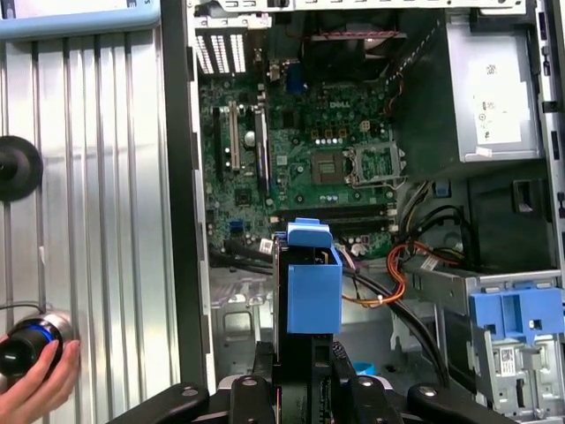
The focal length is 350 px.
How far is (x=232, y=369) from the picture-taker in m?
0.443

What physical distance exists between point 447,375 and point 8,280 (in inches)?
20.41

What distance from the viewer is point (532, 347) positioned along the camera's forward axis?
30.9 cm

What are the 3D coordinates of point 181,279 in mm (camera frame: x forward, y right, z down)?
(281, -82, 51)

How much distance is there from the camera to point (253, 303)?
298mm

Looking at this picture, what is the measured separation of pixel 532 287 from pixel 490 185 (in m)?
0.157

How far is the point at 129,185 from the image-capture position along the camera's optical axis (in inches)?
17.73

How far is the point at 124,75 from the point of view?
18.02 inches

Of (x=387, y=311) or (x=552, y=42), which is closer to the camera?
(x=552, y=42)

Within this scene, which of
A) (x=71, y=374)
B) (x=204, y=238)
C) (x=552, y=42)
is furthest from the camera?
(x=71, y=374)

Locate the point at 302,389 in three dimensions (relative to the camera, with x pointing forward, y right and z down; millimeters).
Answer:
(130, 7, 65)

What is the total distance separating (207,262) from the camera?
29.0 cm

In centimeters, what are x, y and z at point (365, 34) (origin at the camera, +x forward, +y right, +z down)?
(31.2, 7.4, -16.4)

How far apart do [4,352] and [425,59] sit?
558 mm

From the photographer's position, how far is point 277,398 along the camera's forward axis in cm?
13.0

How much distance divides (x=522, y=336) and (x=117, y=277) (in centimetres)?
44.5

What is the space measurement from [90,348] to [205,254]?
10.71 inches

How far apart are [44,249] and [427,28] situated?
514mm

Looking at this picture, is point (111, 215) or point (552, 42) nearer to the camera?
point (552, 42)

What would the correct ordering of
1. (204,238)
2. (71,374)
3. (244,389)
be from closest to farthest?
(244,389)
(204,238)
(71,374)

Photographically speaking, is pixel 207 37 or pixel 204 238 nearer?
pixel 204 238

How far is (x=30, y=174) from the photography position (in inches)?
17.24

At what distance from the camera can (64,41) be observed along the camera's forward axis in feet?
1.495
